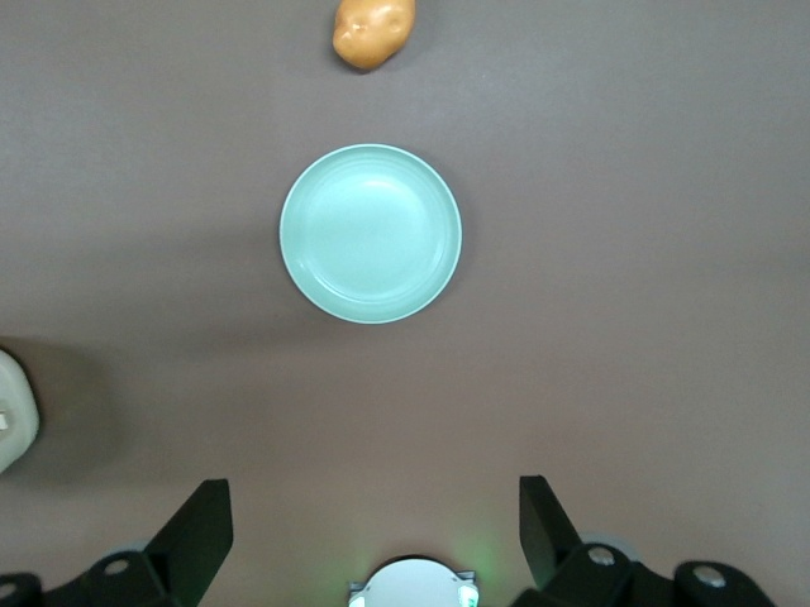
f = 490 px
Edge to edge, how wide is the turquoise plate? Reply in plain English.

It measures about 20.1cm.

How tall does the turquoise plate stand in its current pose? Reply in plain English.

Its top is 1.9cm up.

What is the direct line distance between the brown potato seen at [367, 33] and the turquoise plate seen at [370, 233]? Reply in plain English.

They're about 20.0cm apart.

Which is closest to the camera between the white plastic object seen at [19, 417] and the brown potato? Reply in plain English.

The brown potato is closer to the camera.

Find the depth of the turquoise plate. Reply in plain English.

Looks like 55.2cm.

